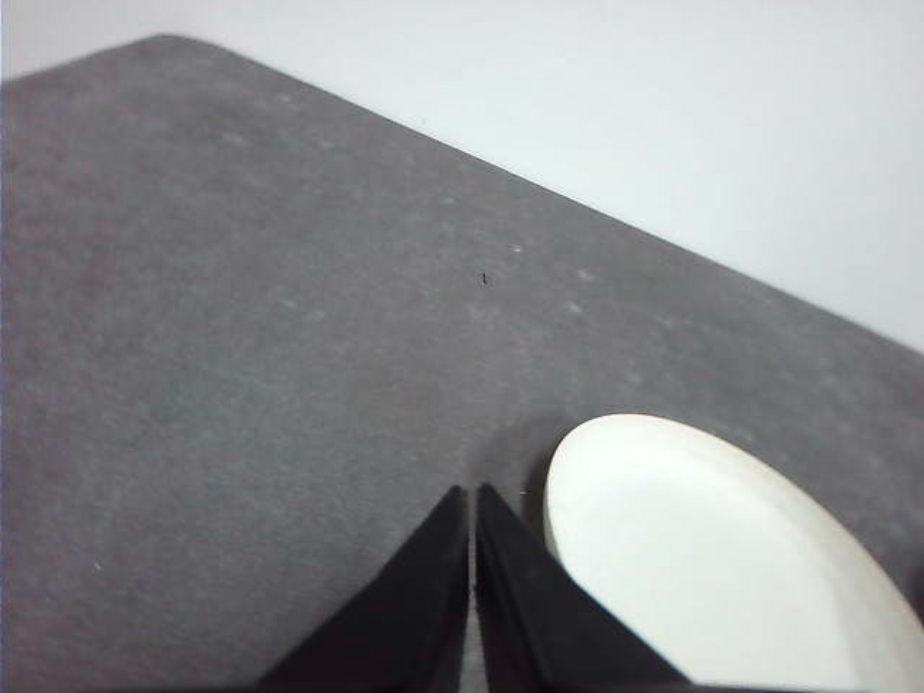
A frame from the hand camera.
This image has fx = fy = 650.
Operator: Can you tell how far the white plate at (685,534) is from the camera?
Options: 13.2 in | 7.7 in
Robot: 13.2 in
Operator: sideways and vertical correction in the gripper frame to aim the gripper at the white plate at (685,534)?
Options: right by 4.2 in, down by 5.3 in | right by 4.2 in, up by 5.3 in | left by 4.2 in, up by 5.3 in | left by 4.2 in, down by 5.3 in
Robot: right by 4.2 in, down by 5.3 in
